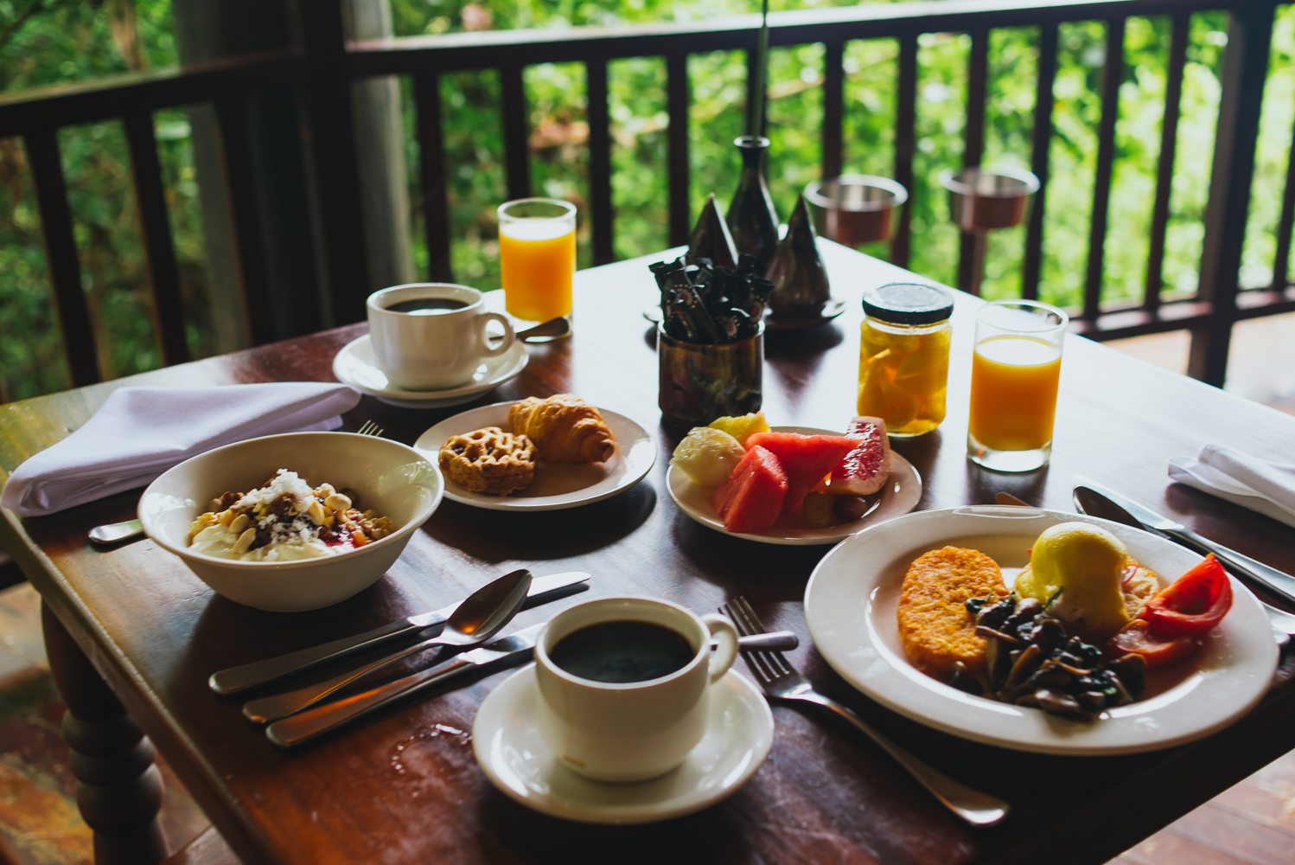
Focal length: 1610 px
The z-distance from the camera to the silver knife at 449,672 is 84.3 centimetres.
The z-distance from the camera to the silver spoon at 454,636 is 86.6 centimetres.
The z-distance from the camera to the silver fork at 803,693 is 82.3 centimetres.
The z-distance from the camera to the white saucer at 621,802 is 73.4 centimetres.
The z-distance from the camera to the white bowl is 98.3 centimetres.
In real life, the white saucer at 621,802 is about 13.4 centimetres long.
